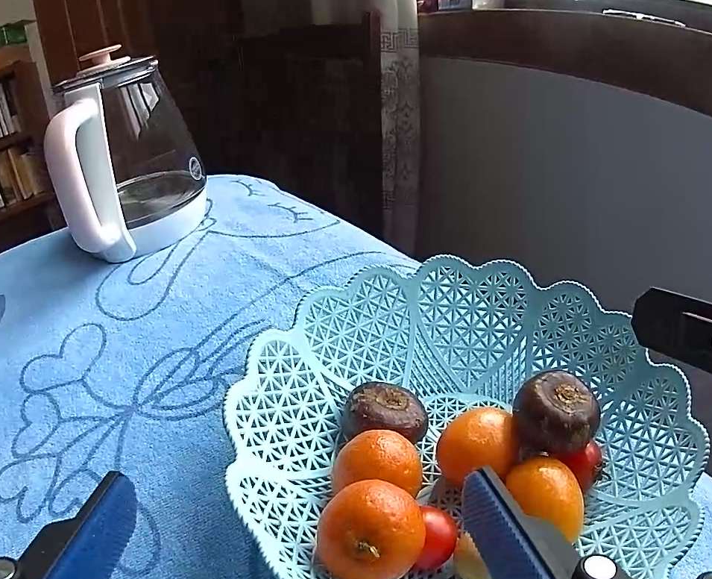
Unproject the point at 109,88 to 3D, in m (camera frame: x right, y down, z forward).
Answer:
(-0.212, -0.189, 0.342)

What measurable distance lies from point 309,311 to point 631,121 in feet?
2.054

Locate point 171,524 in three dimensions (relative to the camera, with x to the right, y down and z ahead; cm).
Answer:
(-8.5, 10.9, 18.2)

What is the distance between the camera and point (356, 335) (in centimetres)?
25.3

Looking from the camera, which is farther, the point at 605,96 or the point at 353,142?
the point at 353,142

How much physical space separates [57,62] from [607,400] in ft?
6.408

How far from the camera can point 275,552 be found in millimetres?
131

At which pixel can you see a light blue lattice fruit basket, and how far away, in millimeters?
(483,319), 265 millimeters

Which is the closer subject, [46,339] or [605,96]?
[46,339]

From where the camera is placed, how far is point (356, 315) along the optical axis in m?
0.255

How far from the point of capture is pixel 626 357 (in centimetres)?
21.3

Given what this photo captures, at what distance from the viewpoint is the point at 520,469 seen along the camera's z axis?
17.2cm

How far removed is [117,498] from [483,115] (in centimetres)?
96.1

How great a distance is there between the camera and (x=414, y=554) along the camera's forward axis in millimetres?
139

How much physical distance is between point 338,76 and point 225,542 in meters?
1.101

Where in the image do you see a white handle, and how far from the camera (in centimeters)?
(68, 182), 30.5 centimeters

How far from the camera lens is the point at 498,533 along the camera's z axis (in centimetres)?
8.9

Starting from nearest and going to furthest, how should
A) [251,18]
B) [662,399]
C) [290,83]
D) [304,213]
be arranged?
[662,399] → [304,213] → [290,83] → [251,18]

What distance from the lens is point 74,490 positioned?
0.193 m
